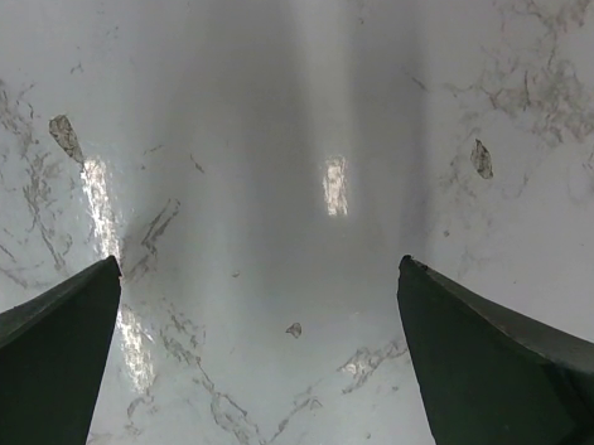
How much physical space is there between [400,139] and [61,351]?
0.110 m

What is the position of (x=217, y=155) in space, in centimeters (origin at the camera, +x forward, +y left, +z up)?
(15.0, 2.4, 2.1)

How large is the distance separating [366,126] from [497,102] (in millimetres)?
40

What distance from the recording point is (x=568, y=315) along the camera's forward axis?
0.172m

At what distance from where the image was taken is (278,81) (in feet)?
0.476

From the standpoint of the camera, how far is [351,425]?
0.178m

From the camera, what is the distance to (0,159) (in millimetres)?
145

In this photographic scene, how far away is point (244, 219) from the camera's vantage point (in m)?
0.156

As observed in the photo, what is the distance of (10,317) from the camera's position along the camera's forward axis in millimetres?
97

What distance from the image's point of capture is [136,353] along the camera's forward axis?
0.165 meters

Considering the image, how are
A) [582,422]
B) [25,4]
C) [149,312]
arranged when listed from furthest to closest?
1. [149,312]
2. [25,4]
3. [582,422]

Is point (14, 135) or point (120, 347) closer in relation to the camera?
point (14, 135)

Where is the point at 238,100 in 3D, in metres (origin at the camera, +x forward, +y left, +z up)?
(0.146, 0.017, 0.037)

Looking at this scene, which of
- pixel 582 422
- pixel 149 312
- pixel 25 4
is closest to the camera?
pixel 582 422

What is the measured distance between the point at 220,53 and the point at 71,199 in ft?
0.213

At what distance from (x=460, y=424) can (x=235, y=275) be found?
0.080m

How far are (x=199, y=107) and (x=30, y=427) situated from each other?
9.4 centimetres

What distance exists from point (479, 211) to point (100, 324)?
0.119m

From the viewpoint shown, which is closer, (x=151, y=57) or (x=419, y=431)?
(x=151, y=57)

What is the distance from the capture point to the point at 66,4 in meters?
0.135

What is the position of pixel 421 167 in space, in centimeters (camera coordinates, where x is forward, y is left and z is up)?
(15.5, -3.8, 1.7)

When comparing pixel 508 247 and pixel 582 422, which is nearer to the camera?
pixel 582 422

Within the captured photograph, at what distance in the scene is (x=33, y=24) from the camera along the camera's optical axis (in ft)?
0.446
